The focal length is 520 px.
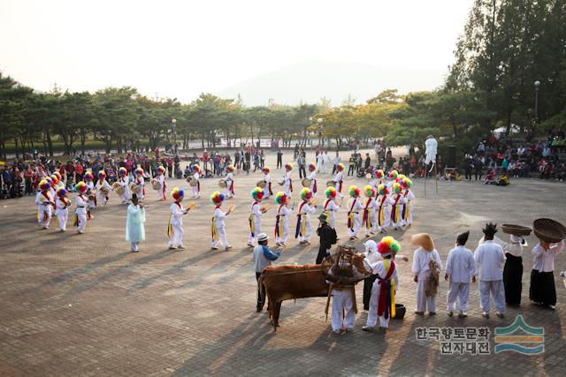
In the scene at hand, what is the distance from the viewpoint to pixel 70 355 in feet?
27.2

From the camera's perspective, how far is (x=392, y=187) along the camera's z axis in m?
18.2

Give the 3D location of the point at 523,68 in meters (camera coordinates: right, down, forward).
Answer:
(18.23, -9.13, 39.53)

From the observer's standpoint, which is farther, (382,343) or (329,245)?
(329,245)

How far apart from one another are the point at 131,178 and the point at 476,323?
22.1 m

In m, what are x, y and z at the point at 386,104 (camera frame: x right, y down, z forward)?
(11.77, -9.52, 58.97)

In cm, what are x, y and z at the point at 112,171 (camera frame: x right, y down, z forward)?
(-1018, -101, 3114)

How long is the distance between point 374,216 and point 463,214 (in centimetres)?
494

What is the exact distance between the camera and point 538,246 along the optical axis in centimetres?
1012

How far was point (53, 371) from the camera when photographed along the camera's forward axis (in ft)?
25.4

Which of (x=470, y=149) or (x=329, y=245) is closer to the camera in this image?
(x=329, y=245)

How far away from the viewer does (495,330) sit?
29.5 feet

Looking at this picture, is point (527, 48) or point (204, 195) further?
point (527, 48)

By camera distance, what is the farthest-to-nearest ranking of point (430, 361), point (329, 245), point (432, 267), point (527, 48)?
point (527, 48), point (329, 245), point (432, 267), point (430, 361)

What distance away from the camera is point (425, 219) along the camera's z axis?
1934 cm

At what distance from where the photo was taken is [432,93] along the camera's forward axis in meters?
41.6

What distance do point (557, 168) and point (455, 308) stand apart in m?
24.1

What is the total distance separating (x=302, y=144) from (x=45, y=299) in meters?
61.4

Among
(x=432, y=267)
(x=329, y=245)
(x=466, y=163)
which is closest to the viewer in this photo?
(x=432, y=267)

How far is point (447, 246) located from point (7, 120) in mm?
33330

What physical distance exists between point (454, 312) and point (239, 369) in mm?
4478

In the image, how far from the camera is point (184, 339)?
8852 mm

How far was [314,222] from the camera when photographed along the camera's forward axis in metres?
19.1
